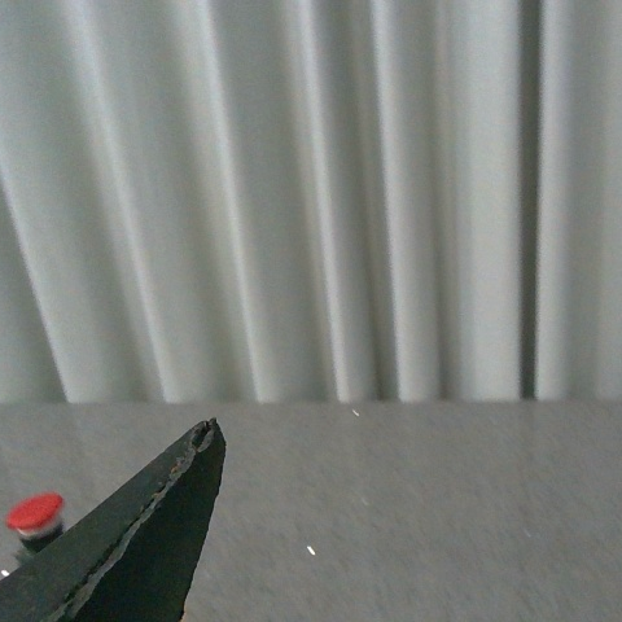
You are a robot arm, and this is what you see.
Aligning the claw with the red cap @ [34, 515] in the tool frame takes 0.265 m left and 0.253 m down.
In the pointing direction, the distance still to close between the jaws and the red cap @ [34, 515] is 0.183 m.
